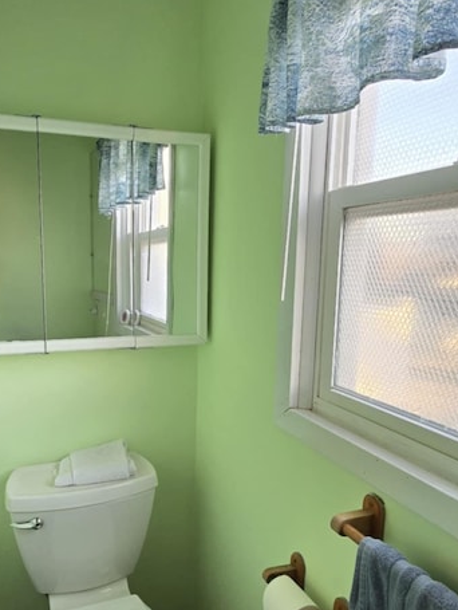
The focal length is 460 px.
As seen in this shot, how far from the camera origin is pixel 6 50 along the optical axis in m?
1.35

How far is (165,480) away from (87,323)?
2.26ft

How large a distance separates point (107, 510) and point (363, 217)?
113cm

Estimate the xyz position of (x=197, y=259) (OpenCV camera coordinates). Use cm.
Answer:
(-12, -15, 157)

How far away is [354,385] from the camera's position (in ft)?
3.54

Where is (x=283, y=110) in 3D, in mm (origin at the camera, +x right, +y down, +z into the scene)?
(103, -414, 1046)

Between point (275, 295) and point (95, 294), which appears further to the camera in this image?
point (95, 294)

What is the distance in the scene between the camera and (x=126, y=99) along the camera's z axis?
5.03 ft

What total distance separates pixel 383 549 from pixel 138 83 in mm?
1492

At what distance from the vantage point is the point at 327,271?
1.14 m

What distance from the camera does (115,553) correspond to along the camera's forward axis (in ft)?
4.63

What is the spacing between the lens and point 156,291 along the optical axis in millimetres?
1584

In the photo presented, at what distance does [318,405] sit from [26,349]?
89 cm

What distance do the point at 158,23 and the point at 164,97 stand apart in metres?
0.23

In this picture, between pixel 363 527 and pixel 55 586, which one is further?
pixel 55 586

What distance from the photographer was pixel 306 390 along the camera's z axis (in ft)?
3.86

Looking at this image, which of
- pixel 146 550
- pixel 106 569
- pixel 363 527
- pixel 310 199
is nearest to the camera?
pixel 363 527

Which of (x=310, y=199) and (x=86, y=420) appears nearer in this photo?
(x=310, y=199)

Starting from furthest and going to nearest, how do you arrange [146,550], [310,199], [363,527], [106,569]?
[146,550] → [106,569] → [310,199] → [363,527]

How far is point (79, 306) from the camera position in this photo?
147cm

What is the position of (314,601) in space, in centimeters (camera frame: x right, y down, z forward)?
(19, 72, 109)

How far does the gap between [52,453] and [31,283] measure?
0.60 metres

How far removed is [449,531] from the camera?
768 mm
